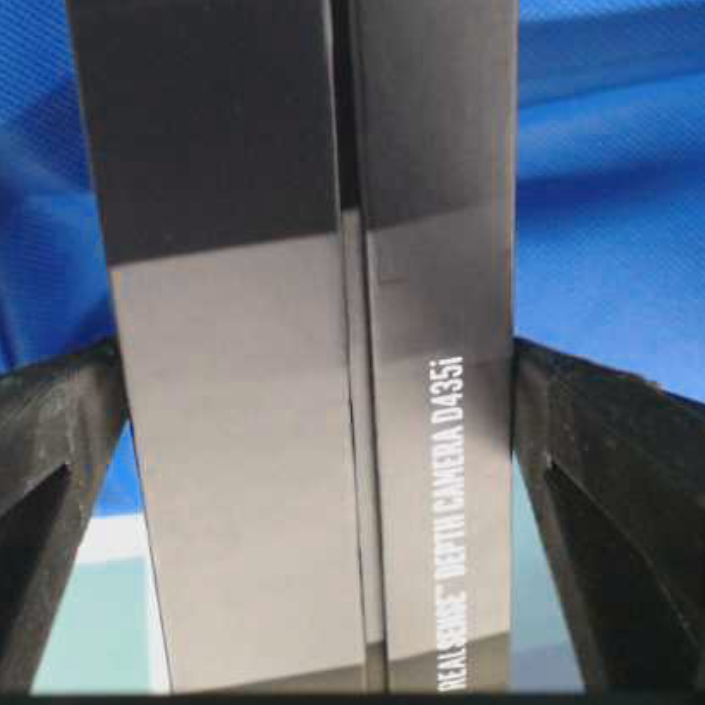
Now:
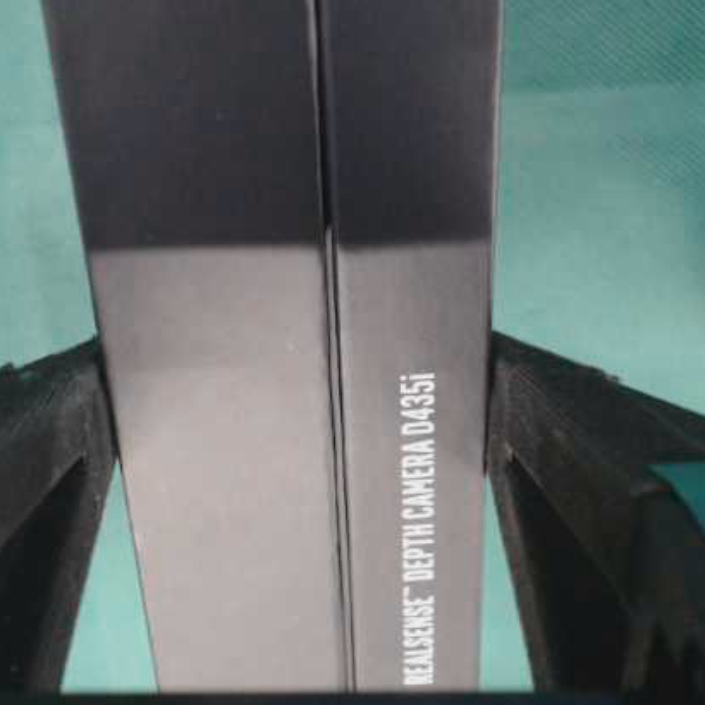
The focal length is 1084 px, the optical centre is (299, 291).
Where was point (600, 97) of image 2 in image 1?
out of view
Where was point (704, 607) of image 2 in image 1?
on the gripper
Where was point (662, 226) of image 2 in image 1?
out of view
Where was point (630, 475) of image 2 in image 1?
on the gripper
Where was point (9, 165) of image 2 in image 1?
out of view
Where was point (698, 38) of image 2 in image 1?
out of view
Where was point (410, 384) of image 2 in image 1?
moved
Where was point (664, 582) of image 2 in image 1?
on the gripper
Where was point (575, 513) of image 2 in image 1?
on the gripper
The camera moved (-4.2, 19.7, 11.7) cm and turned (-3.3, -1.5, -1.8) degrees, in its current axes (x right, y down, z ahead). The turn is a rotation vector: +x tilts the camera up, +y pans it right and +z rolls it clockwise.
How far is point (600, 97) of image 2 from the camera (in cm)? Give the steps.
In image 1: out of view, so can't triangulate
Depth: about 24.3 cm
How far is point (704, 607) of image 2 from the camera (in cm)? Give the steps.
In image 1: it moves with the camera, so can't triangulate
Depth: about 9.2 cm
